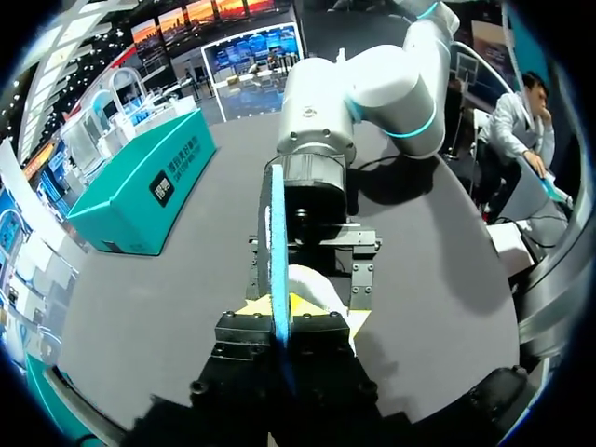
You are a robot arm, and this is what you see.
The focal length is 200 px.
What margin of depth does pixel x=445, y=309 have over the insole at x=277, y=247?
[A] 8.0 cm
[B] 35.0 cm
[C] 16.7 cm
[D] 73.2 cm
[A] 8.0 cm
